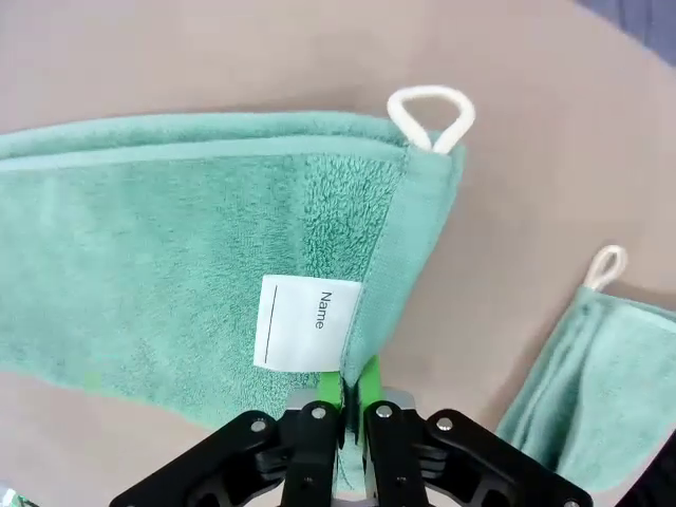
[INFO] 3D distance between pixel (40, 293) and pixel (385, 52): 257 mm
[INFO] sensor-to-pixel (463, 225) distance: 197 mm
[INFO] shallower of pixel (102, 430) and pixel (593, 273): pixel (593, 273)
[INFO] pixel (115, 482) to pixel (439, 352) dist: 324 mm
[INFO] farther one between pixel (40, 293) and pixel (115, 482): pixel (115, 482)
